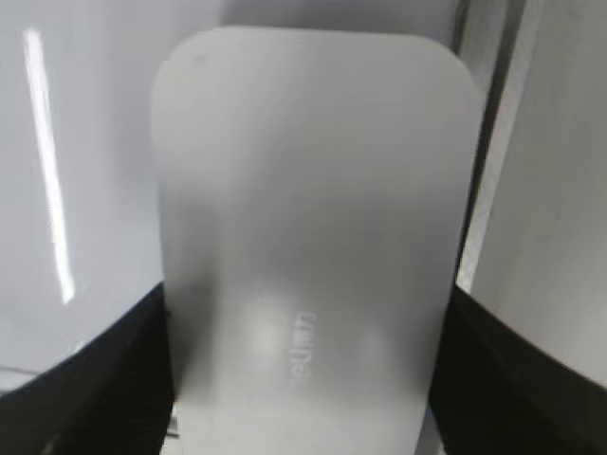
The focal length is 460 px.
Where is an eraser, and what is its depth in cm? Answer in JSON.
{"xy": [313, 190], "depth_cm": 8.9}
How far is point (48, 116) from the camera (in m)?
0.134
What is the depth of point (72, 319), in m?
0.160
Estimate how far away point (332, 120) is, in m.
0.086
